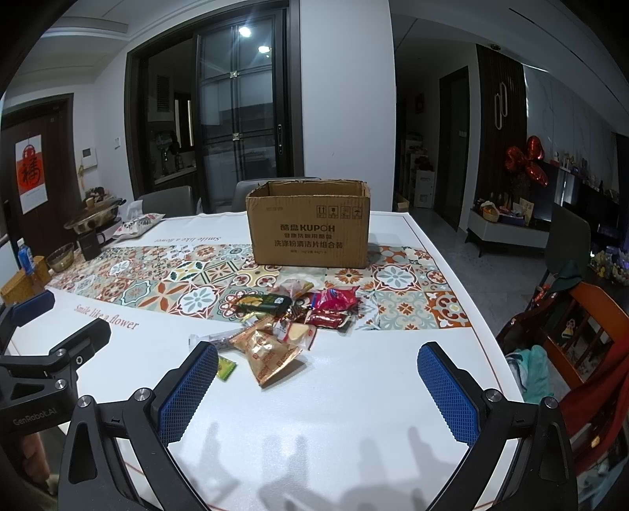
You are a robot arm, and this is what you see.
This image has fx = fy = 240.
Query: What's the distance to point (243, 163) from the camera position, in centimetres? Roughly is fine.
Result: approx. 160 centimetres
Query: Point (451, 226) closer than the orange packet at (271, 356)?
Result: nope
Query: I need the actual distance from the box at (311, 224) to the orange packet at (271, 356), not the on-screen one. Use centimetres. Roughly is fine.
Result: approx. 26 centimetres
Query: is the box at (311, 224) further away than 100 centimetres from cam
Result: nope
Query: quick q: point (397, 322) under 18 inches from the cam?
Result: yep
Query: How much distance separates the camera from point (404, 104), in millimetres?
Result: approx. 3575 millimetres
